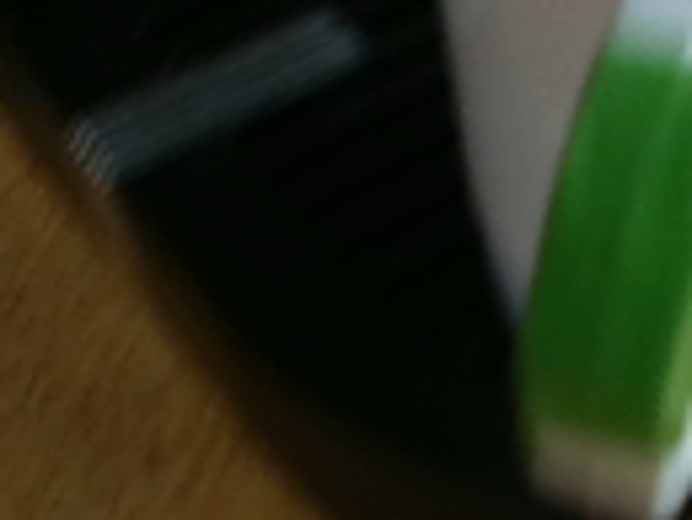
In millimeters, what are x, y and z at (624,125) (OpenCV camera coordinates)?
(13, -6, 77)

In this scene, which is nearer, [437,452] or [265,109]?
[437,452]

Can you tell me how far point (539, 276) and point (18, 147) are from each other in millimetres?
144

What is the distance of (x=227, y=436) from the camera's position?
0.19 m

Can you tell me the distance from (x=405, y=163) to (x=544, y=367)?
9.0cm

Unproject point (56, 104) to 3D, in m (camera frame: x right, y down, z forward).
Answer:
(-0.031, -0.017, 0.181)

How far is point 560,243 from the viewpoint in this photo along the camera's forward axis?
0.258 ft

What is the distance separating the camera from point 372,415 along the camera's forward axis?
0.15m

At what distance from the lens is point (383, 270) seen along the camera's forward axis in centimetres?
16.4

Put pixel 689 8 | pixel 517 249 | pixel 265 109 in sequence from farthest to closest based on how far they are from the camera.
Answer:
pixel 265 109
pixel 517 249
pixel 689 8

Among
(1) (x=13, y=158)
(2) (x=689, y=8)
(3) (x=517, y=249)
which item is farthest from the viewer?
(1) (x=13, y=158)

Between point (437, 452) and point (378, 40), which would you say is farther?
point (378, 40)

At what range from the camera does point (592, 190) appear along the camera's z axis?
77 mm

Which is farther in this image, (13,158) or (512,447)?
(13,158)

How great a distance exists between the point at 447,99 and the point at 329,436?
40 mm

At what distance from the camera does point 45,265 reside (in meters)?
0.20

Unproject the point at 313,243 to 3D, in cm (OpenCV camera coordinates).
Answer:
(-0.3, -0.2, 16.7)

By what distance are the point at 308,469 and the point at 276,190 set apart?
0.095 ft

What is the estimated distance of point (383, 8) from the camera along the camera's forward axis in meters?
0.18

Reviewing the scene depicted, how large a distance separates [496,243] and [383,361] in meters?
0.02

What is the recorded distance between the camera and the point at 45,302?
201 millimetres

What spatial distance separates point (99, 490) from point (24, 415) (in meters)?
0.01

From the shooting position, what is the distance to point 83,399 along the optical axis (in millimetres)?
192
